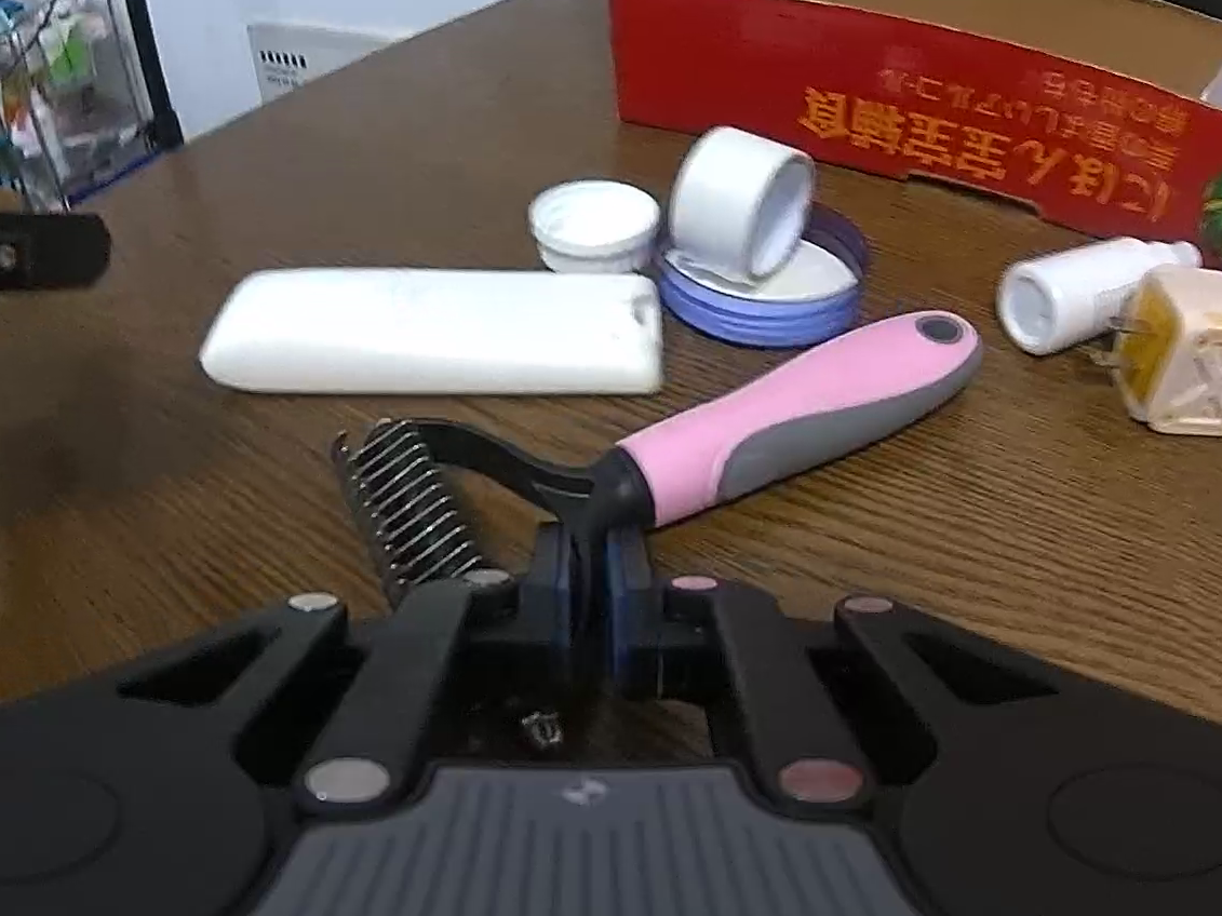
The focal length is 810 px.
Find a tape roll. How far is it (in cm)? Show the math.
Pixel: (744, 192)
Endpoints: (715, 273), (763, 138)
Apparent span = √((763 − 715)² + (273 − 138)²) = 143 px
Real span ≈ 4.3 cm
Depth = focal length × real span / apparent span = 810 × 4.3 / 143 = 24.4 cm
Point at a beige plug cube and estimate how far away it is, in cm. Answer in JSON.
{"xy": [1200, 342], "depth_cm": 17.6}
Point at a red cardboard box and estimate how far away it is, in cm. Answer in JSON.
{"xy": [1092, 104], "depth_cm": 24.7}
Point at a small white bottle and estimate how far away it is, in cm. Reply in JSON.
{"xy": [1062, 299], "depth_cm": 21.0}
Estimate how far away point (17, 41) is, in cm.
134.4
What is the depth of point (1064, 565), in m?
0.168
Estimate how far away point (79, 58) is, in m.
1.324
